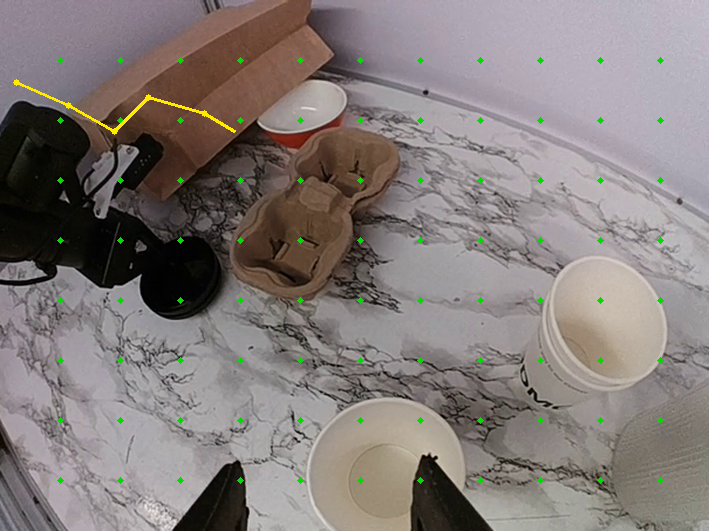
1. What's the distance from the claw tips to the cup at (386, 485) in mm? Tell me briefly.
The distance separating the cup at (386, 485) from the fingertips is 234 mm.
